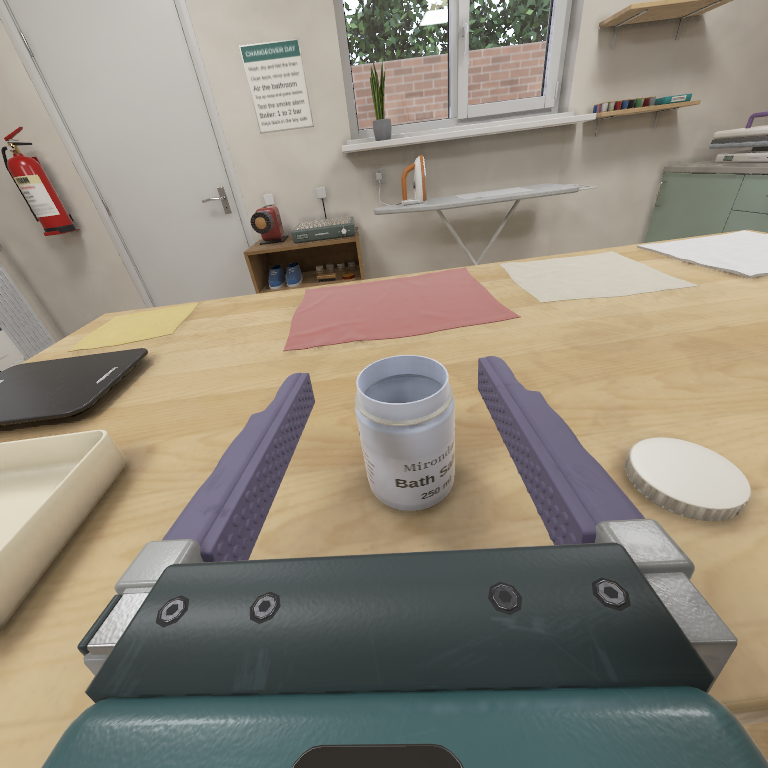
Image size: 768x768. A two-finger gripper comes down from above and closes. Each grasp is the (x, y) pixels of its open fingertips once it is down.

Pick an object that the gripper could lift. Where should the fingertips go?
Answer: [[612, 450], [767, 517]]

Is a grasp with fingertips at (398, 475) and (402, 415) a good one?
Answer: Yes

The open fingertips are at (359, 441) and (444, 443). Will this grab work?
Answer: No

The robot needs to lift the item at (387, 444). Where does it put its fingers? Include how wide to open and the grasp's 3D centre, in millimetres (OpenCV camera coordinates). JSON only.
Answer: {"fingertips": [[346, 435], [468, 421]], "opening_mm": 84, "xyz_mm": [16, 30, 232]}

